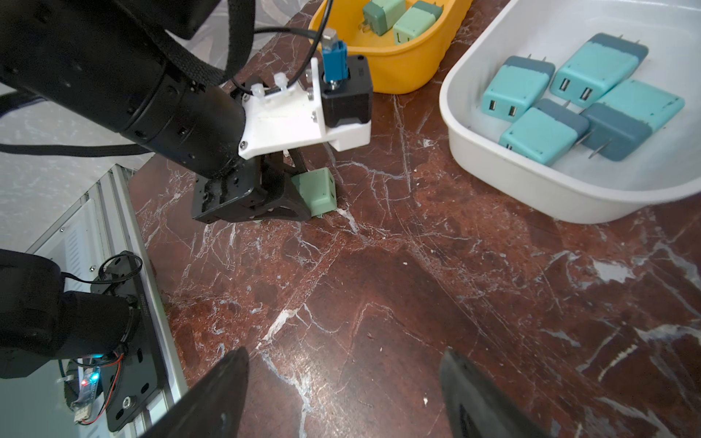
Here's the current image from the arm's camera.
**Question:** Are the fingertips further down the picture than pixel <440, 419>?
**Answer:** no

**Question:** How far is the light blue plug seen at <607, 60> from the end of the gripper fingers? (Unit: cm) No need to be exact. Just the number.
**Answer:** 30

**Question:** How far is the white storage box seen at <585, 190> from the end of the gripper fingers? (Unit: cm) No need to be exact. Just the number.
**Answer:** 16

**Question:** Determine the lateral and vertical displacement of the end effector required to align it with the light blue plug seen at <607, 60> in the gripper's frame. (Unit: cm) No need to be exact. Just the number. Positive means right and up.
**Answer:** [21, 11]

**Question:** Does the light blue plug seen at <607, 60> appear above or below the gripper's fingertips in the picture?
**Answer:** above

